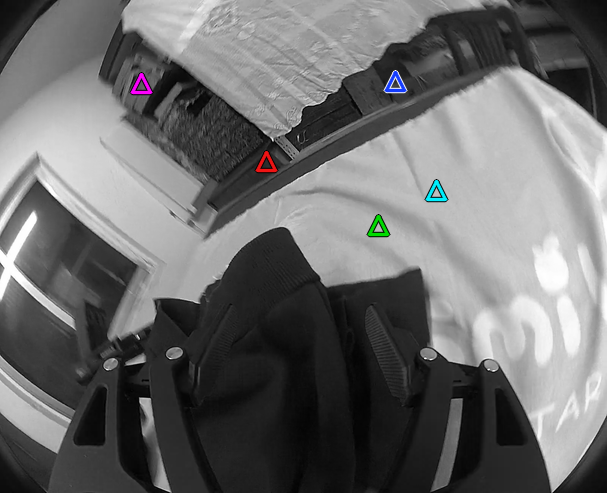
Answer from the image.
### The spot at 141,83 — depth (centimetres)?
87.6

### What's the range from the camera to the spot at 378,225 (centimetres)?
22.3

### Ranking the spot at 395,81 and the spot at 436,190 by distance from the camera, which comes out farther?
spot at 395,81

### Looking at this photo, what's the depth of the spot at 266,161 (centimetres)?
113.4

